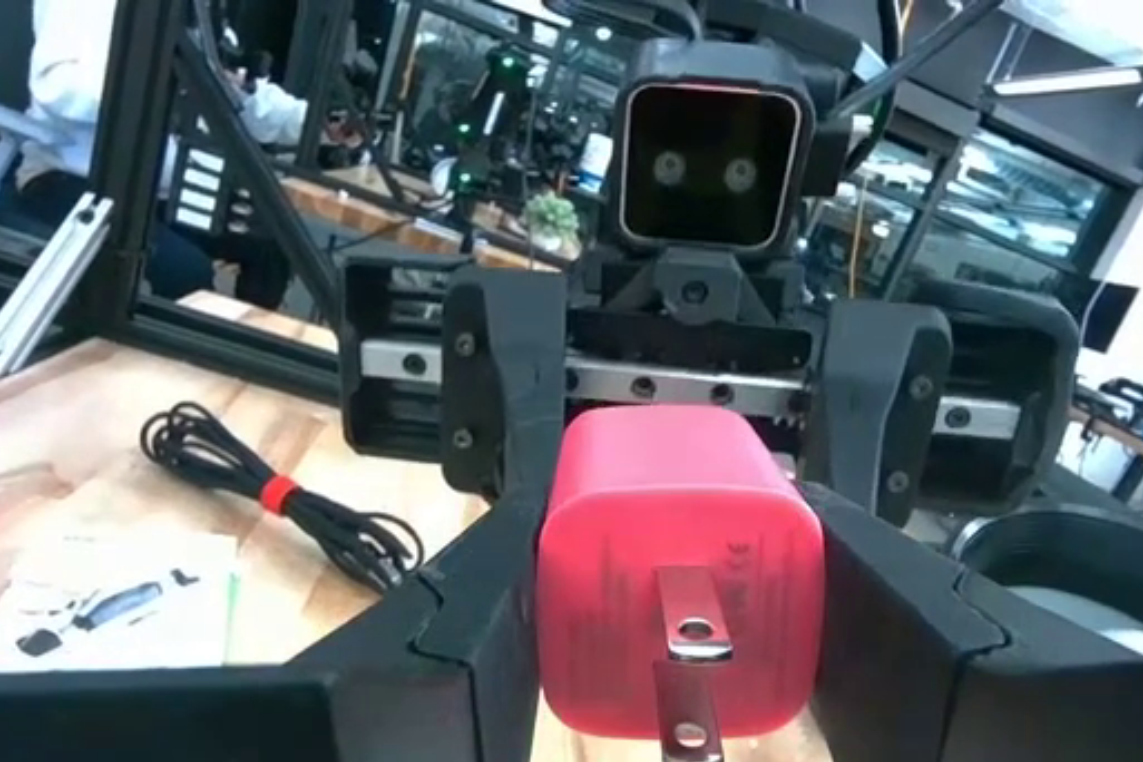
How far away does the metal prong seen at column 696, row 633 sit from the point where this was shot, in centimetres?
7.7 cm

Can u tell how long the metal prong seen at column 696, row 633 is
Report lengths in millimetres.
11 mm

